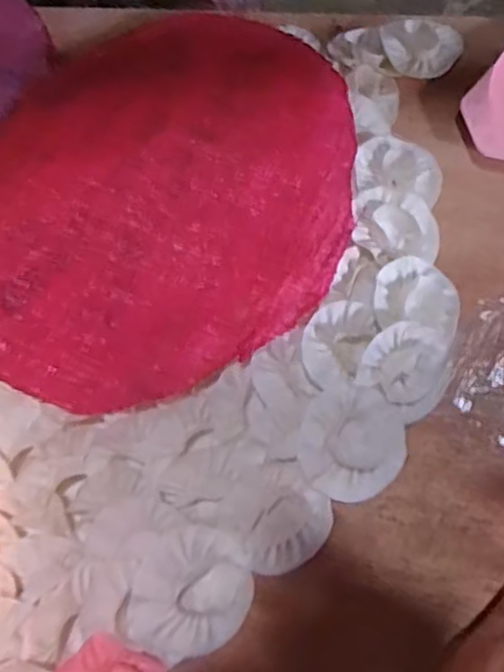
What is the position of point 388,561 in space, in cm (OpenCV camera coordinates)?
(9.0, 14.2, 46.7)

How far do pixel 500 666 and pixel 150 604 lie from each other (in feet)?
0.691

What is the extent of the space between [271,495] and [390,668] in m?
0.123

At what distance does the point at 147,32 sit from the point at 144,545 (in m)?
0.432

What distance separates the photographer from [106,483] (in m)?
0.501

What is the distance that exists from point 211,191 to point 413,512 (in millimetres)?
272

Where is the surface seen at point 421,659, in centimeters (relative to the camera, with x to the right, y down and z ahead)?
(10.5, 19.2, 44.8)

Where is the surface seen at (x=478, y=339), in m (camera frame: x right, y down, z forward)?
(0.162, 0.001, 0.489)

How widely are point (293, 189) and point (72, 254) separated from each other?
0.572 feet

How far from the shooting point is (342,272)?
0.512 m

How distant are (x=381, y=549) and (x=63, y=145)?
396mm

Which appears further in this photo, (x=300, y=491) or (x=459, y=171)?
(x=459, y=171)

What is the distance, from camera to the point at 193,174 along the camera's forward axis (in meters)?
0.539

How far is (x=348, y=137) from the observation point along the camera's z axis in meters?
0.524

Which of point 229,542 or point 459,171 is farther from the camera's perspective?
point 459,171

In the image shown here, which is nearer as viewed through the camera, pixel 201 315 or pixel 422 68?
pixel 201 315

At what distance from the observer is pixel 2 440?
1.743ft

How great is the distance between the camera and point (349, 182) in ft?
1.698

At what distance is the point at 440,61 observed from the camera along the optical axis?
564mm

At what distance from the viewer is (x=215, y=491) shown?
0.490 metres

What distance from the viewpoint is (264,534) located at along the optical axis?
18.85 inches
